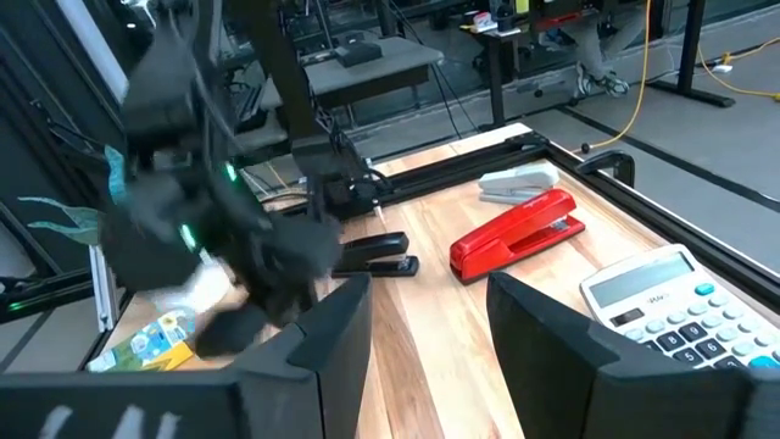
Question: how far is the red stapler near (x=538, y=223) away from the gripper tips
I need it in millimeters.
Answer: 398 millimeters from the fingertips.

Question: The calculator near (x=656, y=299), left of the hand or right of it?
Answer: Right for the calculator near (x=656, y=299).

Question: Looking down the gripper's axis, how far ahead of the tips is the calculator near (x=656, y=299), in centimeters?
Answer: Approximately 21.4 centimeters.

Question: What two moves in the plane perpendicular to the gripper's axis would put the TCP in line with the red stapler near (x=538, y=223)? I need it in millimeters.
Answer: Shift 157 millimeters right and 115 millimeters down.

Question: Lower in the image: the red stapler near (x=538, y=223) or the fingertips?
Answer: In the image, the fingertips appear lower than the red stapler near (x=538, y=223).

